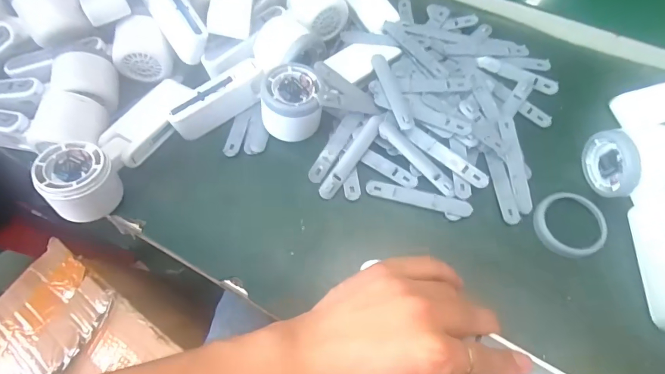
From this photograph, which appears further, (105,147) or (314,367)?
(105,147)

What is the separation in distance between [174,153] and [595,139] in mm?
395

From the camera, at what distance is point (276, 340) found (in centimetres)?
24.5

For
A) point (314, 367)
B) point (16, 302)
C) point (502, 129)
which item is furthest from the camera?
point (16, 302)

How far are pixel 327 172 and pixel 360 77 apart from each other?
0.348ft

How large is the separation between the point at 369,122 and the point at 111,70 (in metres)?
0.27

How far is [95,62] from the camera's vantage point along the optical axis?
0.39 metres

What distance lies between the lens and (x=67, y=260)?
569 mm

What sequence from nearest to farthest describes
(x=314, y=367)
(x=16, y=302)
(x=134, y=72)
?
(x=314, y=367), (x=134, y=72), (x=16, y=302)

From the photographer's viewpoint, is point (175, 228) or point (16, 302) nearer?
point (175, 228)

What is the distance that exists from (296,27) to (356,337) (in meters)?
0.32

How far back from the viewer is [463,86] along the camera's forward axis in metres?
0.39

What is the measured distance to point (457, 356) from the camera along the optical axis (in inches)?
9.15

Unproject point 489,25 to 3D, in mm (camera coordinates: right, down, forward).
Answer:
(177, -182, 449)

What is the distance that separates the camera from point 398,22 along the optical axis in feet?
1.43

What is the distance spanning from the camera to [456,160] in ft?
1.21

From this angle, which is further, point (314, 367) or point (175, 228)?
point (175, 228)

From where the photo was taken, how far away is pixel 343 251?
35.2cm

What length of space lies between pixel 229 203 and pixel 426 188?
18.4cm

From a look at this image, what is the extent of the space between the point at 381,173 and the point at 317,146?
68mm

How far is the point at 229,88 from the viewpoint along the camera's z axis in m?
0.39

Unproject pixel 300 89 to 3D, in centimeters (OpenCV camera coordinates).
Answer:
(-3.0, -9.1, 37.3)

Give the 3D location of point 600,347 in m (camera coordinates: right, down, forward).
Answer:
(0.210, 0.126, 0.313)
